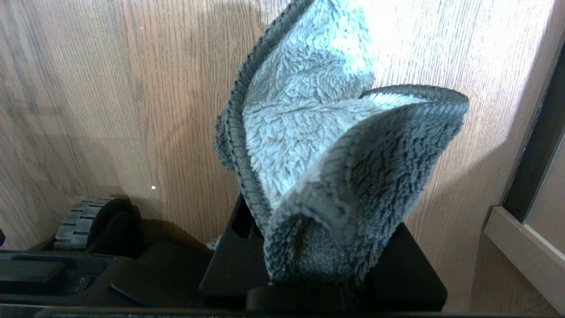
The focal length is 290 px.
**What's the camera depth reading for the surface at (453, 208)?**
roughly 51.6 cm

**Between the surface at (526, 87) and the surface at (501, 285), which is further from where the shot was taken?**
the surface at (501, 285)

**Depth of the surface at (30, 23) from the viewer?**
roughly 41.6 cm

